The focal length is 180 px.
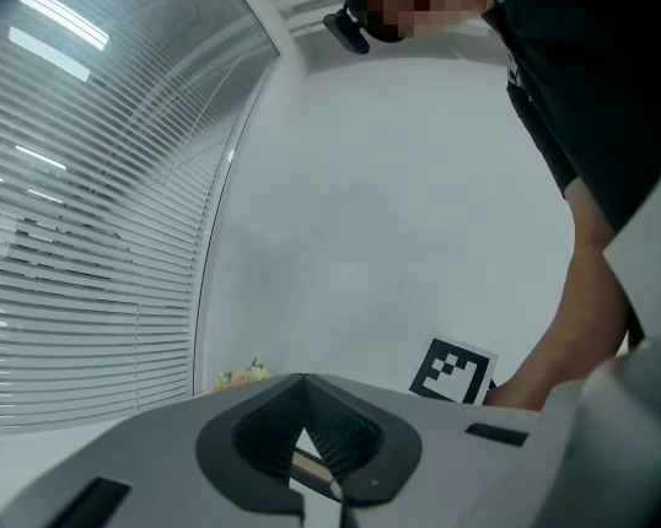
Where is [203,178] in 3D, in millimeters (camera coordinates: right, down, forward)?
(-385, -276, 476)

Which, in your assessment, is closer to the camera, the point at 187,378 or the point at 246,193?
the point at 187,378

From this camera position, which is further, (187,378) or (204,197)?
(204,197)

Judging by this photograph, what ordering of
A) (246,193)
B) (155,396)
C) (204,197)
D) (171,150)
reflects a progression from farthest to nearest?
(246,193) > (204,197) > (171,150) > (155,396)

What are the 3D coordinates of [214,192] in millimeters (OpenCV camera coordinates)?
(-370, -244, 521)

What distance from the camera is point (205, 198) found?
492 millimetres

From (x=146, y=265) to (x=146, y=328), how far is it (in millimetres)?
152

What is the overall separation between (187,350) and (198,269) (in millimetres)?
241

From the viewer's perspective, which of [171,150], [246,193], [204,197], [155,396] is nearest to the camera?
[155,396]

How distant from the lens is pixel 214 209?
52.2 cm

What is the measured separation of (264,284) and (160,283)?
0.983 feet

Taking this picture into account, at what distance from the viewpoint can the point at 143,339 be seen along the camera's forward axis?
0.282 metres

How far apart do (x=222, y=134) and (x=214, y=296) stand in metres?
0.574

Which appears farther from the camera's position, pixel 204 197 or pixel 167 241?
pixel 204 197

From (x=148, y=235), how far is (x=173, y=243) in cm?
7.5

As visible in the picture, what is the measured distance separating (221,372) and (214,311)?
20.2 cm

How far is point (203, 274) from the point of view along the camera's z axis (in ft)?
1.575

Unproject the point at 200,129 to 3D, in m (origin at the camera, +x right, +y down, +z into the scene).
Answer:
(-0.391, -0.439, 0.439)

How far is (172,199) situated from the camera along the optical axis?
38.3 centimetres

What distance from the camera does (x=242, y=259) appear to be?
0.583 m

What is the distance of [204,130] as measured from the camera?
17.88 inches

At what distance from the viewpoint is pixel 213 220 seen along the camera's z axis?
51.8cm

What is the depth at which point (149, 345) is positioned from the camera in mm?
294
